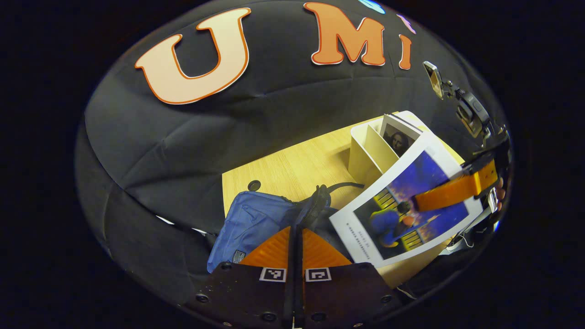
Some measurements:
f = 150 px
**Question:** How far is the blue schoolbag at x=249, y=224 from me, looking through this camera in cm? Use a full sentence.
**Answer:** Looking through the camera, the blue schoolbag at x=249, y=224 is about 35.2 cm away.

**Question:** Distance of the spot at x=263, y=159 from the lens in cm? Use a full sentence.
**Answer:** Along the camera's viewing axis, the spot at x=263, y=159 is 67.0 cm out.

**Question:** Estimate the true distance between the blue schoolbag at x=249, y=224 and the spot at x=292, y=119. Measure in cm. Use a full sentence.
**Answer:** Between the blue schoolbag at x=249, y=224 and the spot at x=292, y=119, the distance is 42.8 cm.

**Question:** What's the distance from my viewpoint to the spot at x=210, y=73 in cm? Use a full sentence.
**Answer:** The spot at x=210, y=73 lies at roughly 25.8 cm from the camera.

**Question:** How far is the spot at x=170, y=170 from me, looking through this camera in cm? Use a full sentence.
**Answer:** The camera sees the spot at x=170, y=170 at a depth of 42.0 cm.

